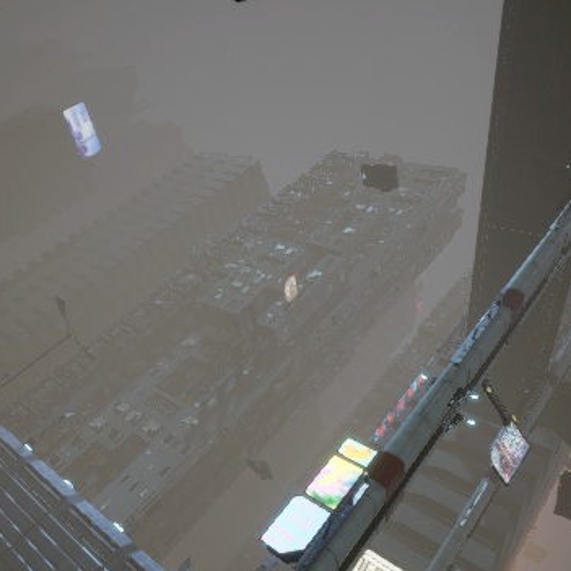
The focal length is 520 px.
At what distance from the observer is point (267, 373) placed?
57.3m

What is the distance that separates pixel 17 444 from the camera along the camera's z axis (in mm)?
35912

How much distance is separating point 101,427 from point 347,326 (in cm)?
3435

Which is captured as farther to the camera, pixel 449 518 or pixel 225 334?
pixel 225 334

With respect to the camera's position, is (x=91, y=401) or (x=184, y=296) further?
(x=184, y=296)

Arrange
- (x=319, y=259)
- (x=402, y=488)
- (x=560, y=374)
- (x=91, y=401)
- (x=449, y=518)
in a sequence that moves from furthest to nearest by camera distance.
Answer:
(x=319, y=259)
(x=91, y=401)
(x=449, y=518)
(x=560, y=374)
(x=402, y=488)

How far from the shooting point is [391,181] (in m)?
46.6

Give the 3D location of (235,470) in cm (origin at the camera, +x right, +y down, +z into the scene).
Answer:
(-581, 2145, 5671)

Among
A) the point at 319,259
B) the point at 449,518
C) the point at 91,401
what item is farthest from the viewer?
the point at 319,259

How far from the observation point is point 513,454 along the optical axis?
107 ft

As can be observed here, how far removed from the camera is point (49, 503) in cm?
3109

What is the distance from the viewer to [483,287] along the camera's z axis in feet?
125

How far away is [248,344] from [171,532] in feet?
75.9

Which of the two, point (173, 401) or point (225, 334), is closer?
point (173, 401)

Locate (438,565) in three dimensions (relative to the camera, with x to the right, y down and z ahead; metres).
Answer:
(8.24, 15.29, 27.28)

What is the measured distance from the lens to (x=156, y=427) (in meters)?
53.1

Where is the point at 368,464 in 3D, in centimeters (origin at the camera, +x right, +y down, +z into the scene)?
(260, 580, 1630)

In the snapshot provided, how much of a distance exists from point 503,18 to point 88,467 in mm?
50404

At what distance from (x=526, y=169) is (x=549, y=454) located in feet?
77.9

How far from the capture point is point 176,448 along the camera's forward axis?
1982 inches

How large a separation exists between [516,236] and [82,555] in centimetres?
3249

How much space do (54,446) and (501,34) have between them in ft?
171

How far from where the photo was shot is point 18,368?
2830 inches
